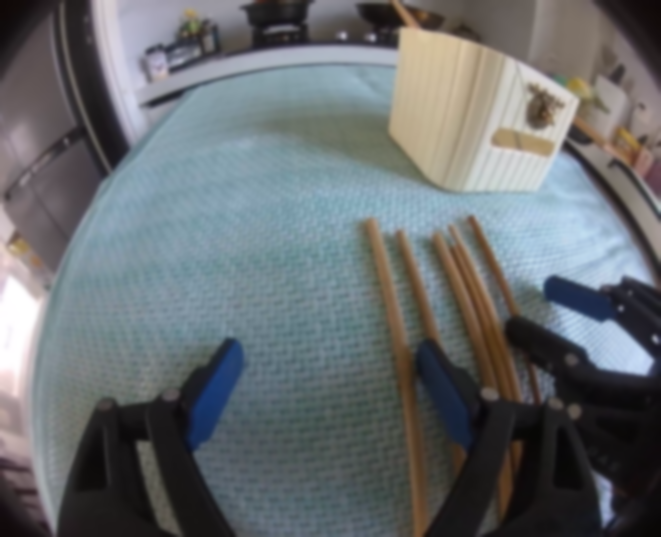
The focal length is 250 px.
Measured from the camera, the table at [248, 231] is 16 cm away.
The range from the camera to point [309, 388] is 11 cm.
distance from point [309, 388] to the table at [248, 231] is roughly 11 cm
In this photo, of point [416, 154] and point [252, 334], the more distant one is point [416, 154].
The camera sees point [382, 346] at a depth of 12 cm.
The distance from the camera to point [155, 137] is 28 cm.
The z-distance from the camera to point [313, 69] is 44 cm.
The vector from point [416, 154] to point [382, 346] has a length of 17 cm.
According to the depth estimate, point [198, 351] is 12 cm from the camera.
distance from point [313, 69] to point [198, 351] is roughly 60 cm
